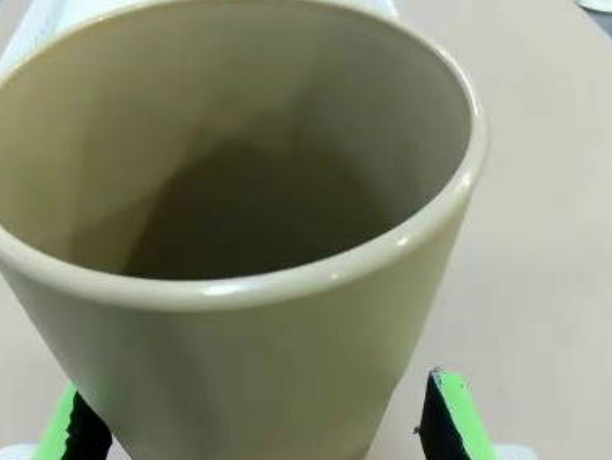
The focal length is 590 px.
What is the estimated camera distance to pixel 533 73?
414mm

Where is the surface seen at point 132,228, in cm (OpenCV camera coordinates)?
(-4.0, 0.0, 13.1)

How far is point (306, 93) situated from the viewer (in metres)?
0.12

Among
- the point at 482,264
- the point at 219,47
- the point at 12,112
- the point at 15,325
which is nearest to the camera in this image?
the point at 12,112

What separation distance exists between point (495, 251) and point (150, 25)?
0.729 ft

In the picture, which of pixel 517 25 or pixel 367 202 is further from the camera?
pixel 517 25

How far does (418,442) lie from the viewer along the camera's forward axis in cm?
21.5

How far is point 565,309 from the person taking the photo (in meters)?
0.26

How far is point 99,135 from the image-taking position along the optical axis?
114 mm

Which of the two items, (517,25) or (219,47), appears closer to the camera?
(219,47)

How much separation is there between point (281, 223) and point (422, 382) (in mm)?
122

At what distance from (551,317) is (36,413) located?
230 millimetres

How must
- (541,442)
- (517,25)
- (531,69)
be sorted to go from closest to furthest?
(541,442) → (531,69) → (517,25)

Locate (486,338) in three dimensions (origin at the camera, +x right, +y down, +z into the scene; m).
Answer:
(0.079, 0.048, 0.249)

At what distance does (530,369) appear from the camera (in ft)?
0.78

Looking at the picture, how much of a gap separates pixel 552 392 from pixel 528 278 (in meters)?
0.06

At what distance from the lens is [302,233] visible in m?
0.14

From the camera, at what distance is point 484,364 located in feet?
0.79

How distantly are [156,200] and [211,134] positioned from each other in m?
0.02

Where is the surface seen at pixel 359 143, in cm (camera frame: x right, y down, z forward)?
(1.1, -1.8, 12.3)

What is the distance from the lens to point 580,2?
100.04 inches

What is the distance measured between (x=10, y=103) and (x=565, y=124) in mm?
359

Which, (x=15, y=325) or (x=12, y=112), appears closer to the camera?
(x=12, y=112)
